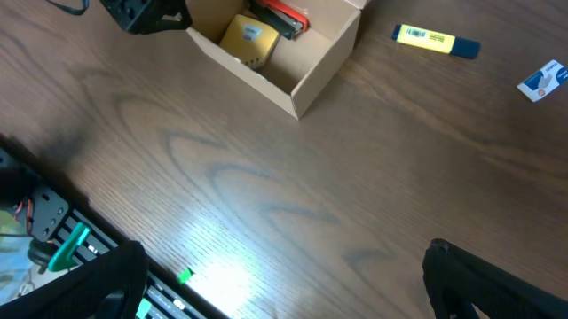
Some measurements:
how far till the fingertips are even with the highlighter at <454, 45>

35.8 centimetres.

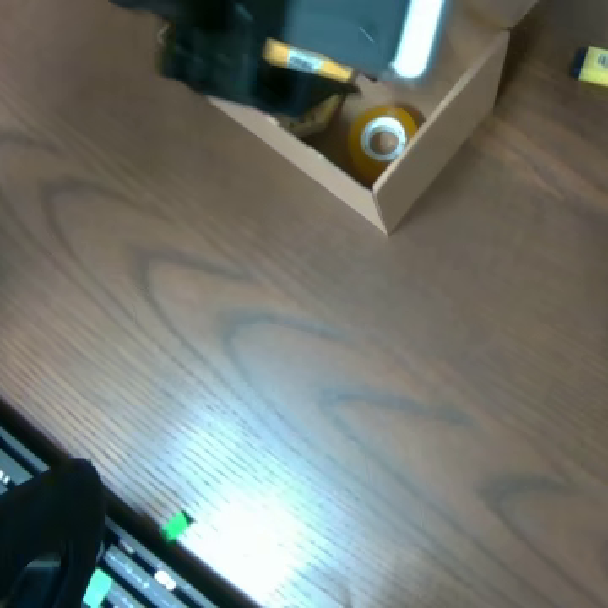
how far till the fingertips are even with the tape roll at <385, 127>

36.8 centimetres.

